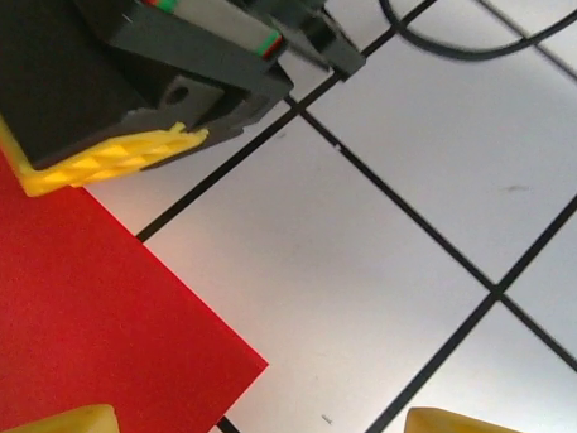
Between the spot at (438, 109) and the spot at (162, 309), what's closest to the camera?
spot at (162, 309)
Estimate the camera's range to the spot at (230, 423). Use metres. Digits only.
0.15
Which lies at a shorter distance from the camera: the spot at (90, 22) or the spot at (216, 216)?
spot at (90, 22)
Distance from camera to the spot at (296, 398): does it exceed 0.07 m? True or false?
True
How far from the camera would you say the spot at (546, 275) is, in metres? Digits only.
0.19
